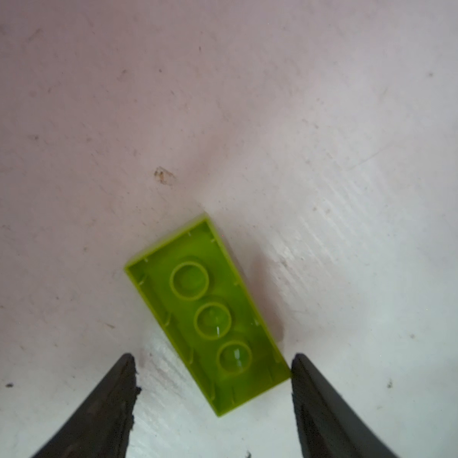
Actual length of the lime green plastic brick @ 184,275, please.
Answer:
2.5 inches
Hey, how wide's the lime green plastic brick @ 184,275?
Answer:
1.2 inches
